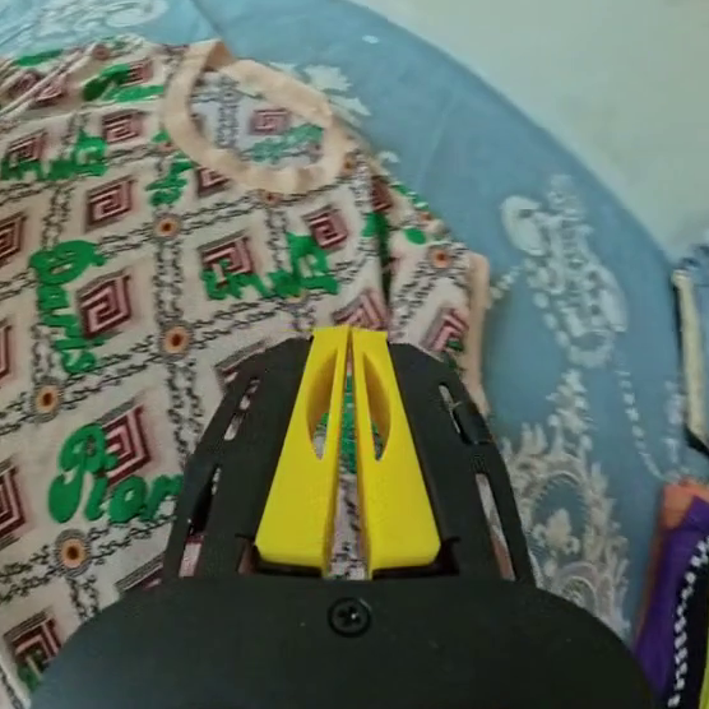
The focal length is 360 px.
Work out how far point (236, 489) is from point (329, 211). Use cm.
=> ~24.7 centimetres
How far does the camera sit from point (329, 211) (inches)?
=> ~10.7 inches
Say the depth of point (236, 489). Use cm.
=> ~6.9 centimetres
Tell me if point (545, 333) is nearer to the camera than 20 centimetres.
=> no
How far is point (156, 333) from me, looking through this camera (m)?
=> ~0.201 metres
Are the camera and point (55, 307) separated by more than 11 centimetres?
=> yes
